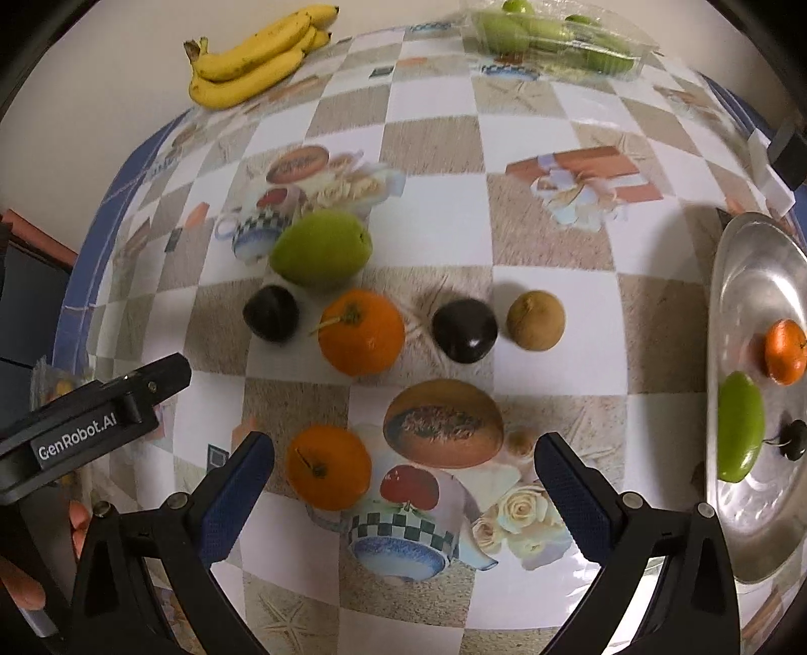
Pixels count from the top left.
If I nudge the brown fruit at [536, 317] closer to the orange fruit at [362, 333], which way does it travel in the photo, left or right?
left
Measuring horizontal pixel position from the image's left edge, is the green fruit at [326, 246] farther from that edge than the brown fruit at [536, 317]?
no
